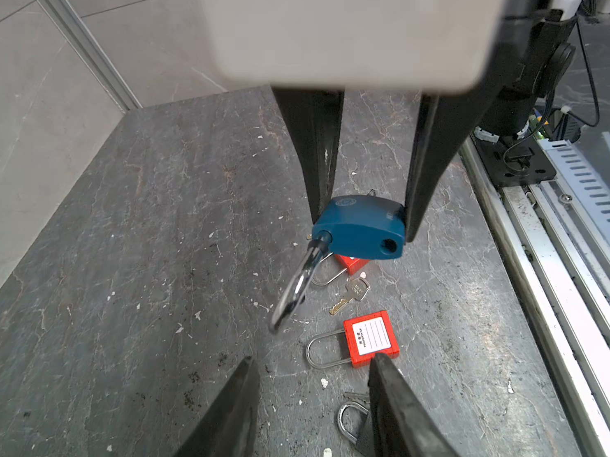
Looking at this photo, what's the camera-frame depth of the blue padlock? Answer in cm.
Roughly 11.2 centimeters.

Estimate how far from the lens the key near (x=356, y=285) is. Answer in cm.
Its depth is about 31.5 centimeters.

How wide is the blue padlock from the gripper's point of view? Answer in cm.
Close to 3.6 centimeters.

